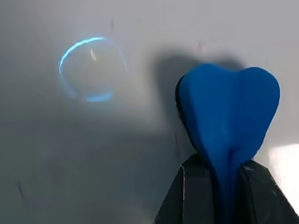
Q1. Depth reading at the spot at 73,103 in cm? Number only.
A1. 13.1

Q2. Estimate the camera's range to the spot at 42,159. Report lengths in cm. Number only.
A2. 13.2

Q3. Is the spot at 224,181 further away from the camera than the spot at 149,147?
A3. no

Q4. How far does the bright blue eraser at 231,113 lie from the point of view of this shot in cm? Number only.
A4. 11.5

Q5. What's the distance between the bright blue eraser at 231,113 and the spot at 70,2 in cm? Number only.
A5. 7.0

